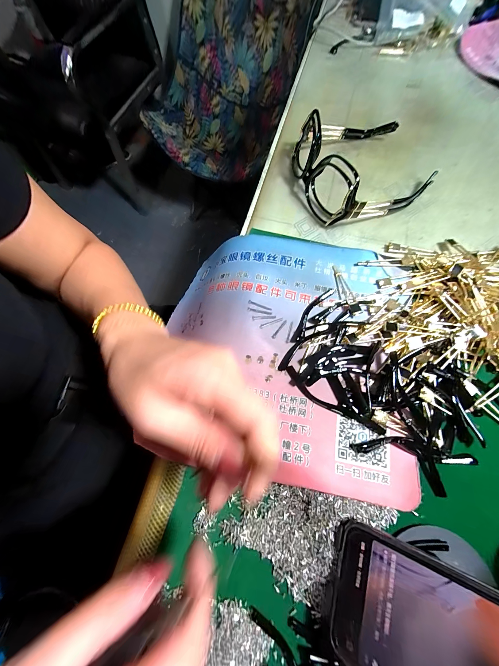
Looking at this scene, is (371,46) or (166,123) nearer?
(371,46)

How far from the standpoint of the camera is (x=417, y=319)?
0.808ft

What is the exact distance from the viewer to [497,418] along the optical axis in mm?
226

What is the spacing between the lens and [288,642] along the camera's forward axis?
17.9 cm

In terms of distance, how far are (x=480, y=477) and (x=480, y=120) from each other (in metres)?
0.493

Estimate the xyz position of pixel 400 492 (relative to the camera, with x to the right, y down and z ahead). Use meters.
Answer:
(0.128, 0.136, 0.205)

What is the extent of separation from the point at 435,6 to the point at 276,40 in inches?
21.70

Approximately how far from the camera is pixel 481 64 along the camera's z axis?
0.426 m

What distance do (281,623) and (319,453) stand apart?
0.122 metres

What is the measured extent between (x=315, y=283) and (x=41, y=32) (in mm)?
1779

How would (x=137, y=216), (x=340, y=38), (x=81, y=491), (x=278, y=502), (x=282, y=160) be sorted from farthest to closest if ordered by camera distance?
1. (x=137, y=216)
2. (x=340, y=38)
3. (x=282, y=160)
4. (x=81, y=491)
5. (x=278, y=502)

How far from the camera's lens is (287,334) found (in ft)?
0.826

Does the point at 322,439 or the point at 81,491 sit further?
the point at 81,491

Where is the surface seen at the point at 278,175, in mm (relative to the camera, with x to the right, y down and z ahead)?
(40, -218, 333)

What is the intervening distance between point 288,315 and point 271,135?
0.983m

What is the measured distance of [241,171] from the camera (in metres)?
0.909

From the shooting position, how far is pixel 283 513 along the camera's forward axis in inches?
8.00

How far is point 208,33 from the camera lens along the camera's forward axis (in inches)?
34.48

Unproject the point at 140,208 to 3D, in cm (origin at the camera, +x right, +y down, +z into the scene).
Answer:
(-57.7, -65.7, 127.8)

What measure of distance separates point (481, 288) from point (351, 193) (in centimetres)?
17.2

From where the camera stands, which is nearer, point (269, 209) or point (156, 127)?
point (269, 209)

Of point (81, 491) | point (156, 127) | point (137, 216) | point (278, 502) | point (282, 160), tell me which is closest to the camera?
point (278, 502)

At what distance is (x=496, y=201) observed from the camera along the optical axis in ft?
1.030
